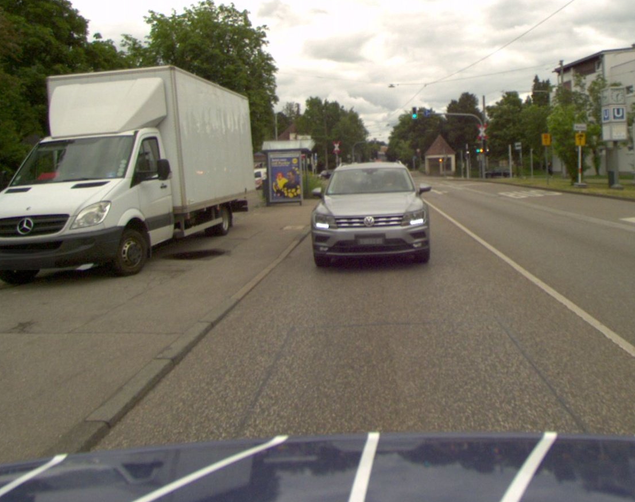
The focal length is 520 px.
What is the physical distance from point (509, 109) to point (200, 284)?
189ft

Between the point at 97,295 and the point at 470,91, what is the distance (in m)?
73.9

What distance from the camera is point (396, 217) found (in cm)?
781

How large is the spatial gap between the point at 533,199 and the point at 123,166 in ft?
58.6

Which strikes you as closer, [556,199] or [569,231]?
[569,231]

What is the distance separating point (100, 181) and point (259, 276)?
2.80m

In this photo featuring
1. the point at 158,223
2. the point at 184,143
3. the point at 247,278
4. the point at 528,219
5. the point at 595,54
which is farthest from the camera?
the point at 595,54

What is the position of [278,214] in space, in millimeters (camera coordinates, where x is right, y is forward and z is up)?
(-1302, 18662, 1336)

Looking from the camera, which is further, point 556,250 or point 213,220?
point 213,220

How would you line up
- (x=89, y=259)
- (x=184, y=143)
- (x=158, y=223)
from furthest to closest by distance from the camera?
(x=184, y=143) > (x=158, y=223) > (x=89, y=259)

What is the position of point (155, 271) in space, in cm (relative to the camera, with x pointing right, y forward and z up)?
(-262, 915, -29)

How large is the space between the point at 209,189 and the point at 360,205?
13.4 feet

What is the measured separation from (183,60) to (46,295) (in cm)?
4253

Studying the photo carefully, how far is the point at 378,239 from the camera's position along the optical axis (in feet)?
25.3

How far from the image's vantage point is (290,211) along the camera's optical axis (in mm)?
20002

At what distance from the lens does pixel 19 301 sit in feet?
24.7

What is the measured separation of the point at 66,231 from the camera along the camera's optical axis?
7252mm

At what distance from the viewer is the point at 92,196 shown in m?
7.73

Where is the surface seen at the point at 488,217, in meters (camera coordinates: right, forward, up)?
(5.30, 15.64, 1.02)

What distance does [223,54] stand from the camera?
43658 mm

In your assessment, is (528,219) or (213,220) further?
(528,219)

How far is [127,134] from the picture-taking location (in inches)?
340

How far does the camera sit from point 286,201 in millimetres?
21530
